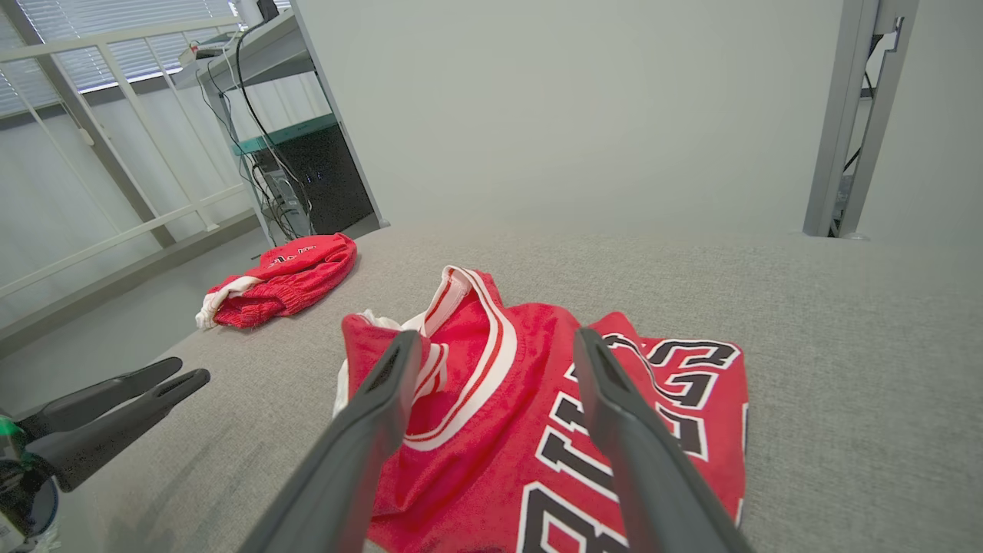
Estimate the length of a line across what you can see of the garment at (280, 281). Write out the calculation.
Actual span ≈ 20.7 cm
Endpoints: (196, 324), (354, 245)
Apparent span = sqrt((354 - 196)^2 + (324 - 245)^2) = 177 px
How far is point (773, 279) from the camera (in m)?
0.267
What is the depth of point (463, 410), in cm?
17.0
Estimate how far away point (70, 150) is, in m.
1.291
